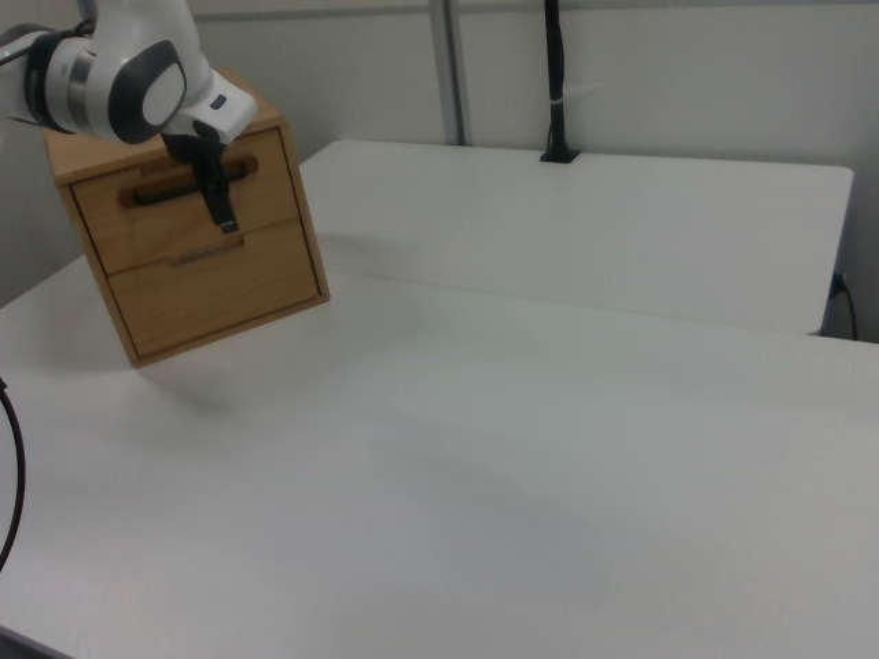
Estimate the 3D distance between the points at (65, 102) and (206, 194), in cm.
21.5
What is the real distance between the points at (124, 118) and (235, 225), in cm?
28.6
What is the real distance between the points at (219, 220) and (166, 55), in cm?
24.3
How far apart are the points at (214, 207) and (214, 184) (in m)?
0.032
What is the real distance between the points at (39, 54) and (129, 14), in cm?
9.9
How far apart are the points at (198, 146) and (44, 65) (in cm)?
20.1
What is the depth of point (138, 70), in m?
0.818
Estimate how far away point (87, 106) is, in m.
0.815
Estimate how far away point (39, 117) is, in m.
0.850
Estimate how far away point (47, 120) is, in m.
0.849
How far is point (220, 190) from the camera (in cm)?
101.1
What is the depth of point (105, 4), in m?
0.818
